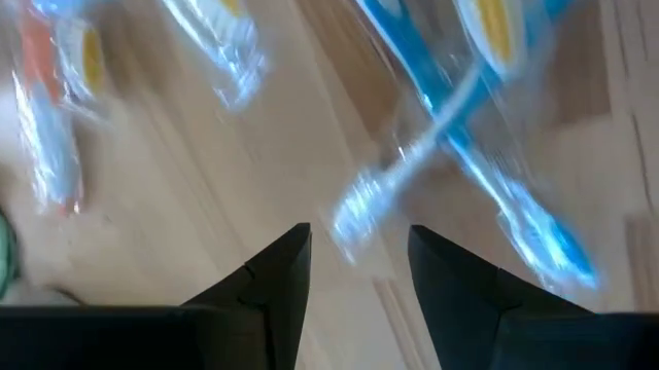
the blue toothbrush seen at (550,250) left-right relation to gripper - right
